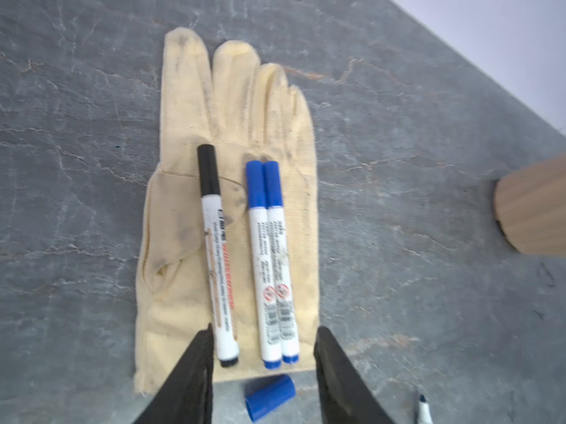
**Which vertical direction in the image leads the gripper away from the blue cap at x=271, y=172?**
down

**In camera-relative terms, what left/right, up/down and forward/back movement carries the black cap at x=206, y=149 to the position of the blue cap at x=271, y=172? [millimeters] Use signs: + is right and up and forward.**
(47, -13, 17)

